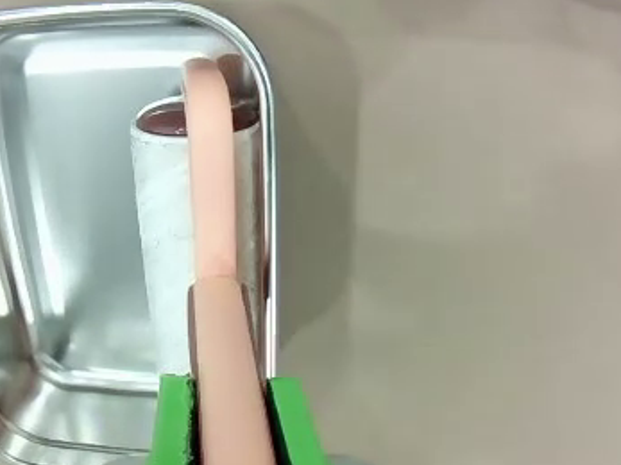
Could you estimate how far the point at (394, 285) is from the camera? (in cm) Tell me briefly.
26 cm or so.
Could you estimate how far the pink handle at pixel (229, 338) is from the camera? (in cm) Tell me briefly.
15 cm or so.
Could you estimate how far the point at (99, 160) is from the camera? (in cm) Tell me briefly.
24 cm or so.
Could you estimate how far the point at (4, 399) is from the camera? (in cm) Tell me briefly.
25 cm or so.
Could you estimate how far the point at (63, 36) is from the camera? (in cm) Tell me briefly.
22 cm or so.
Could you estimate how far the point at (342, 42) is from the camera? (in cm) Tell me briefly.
22 cm or so.
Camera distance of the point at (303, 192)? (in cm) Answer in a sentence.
Its depth is about 25 cm.
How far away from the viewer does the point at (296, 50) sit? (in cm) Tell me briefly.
About 22 cm.
